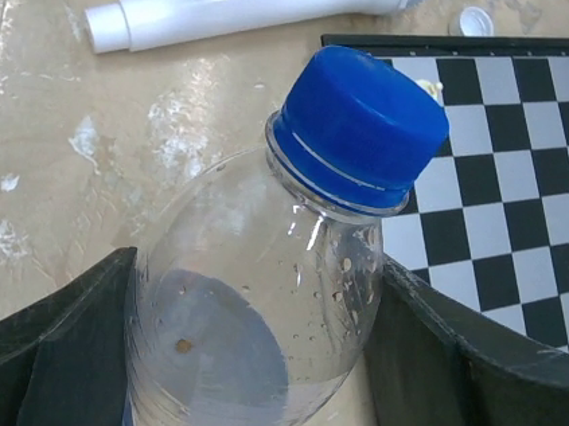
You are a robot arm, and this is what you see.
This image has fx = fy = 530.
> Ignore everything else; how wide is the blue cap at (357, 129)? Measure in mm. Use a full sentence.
The true width of the blue cap at (357, 129) is 28 mm.
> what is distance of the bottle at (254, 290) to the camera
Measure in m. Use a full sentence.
The camera is separated from the bottle at (254, 290) by 0.106 m.
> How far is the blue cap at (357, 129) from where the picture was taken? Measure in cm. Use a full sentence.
The distance from the camera to the blue cap at (357, 129) is 8.9 cm.
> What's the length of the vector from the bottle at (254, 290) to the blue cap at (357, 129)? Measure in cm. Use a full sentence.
Between the bottle at (254, 290) and the blue cap at (357, 129), the distance is 3.9 cm.
